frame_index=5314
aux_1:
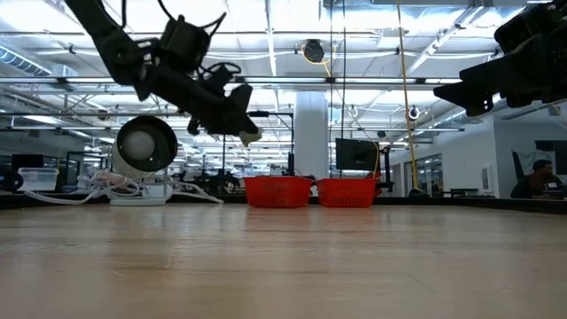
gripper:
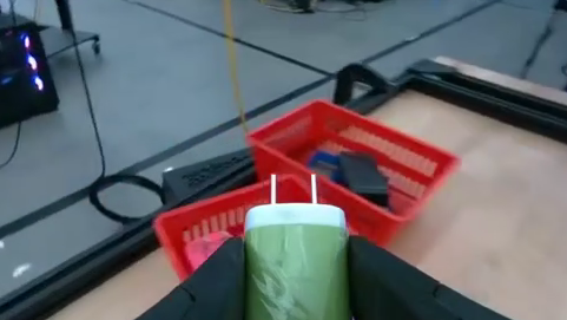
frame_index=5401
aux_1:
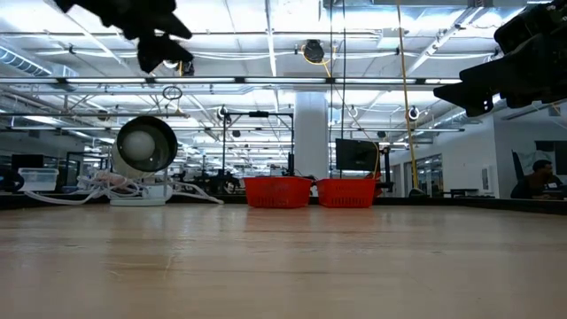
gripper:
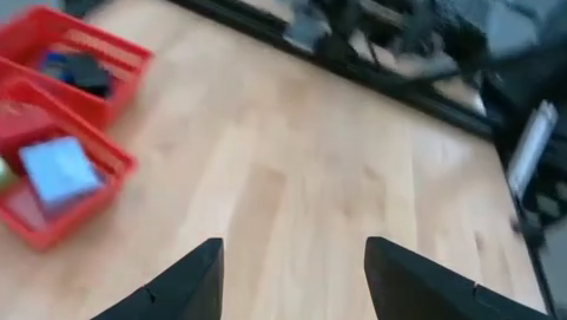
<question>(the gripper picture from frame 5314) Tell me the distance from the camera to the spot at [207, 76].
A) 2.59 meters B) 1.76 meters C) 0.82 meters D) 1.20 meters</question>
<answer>A) 2.59 meters</answer>
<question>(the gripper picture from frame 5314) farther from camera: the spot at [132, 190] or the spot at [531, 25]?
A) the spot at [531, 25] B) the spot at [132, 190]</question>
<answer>A) the spot at [531, 25]</answer>
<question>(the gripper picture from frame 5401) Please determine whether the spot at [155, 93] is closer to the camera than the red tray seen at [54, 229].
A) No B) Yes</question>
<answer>A) No</answer>
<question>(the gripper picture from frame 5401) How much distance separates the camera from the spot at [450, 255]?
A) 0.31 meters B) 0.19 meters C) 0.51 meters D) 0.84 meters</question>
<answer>C) 0.51 meters</answer>
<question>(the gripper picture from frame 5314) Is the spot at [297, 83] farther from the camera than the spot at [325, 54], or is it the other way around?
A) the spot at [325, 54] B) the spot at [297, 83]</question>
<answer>A) the spot at [325, 54]</answer>
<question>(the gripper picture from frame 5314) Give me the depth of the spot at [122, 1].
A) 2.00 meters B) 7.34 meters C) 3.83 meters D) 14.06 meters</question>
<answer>C) 3.83 meters</answer>
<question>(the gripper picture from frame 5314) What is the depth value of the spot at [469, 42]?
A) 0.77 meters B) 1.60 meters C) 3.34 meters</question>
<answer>C) 3.34 meters</answer>
